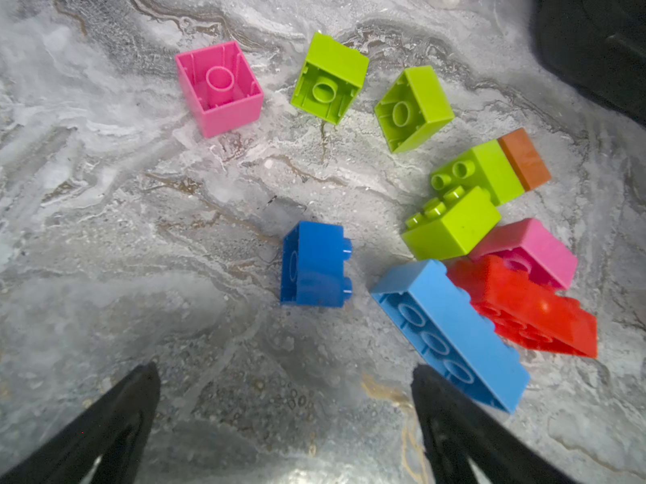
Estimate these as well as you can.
**Question:** How far is the red brick at (x=524, y=309) from the end of the gripper fingers?
**Answer:** 116 millimetres, roughly.

**Question:** Quick one: lateral offset from the jaws to the long light blue brick at (x=448, y=331)?
**Answer:** Something like 69 millimetres right.

**Question:** What is the depth gap between the gripper fingertips and the long light blue brick at (x=448, y=331), along the approach direction only?
**Answer:** Something like 21 millimetres.

